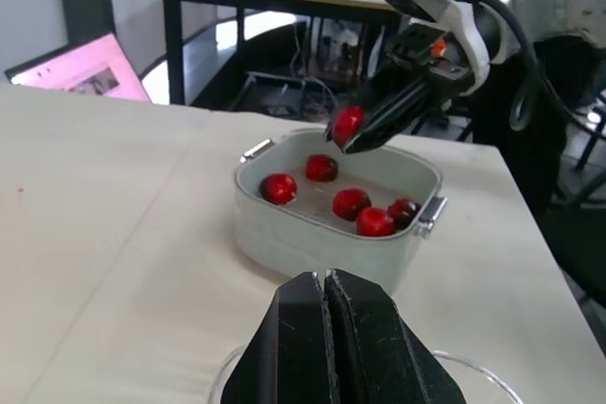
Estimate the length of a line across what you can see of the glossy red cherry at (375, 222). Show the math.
True size ≈ 2.7 cm
Opposite edges: (357, 222), (393, 222)
Size in pixels = 393 - 357 = 36 px
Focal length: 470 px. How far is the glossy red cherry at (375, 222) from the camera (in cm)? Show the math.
Distance = focal length · true size / size in pixels = 470 · 2.7 / 36 = 35.2 cm
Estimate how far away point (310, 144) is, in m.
0.451
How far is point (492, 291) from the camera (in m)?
0.398
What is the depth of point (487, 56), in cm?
31.4
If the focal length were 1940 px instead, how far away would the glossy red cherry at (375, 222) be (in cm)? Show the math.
Distance = focal length · true size / size in pixels = 1940 · 2.7 / 36 = 145.5 cm
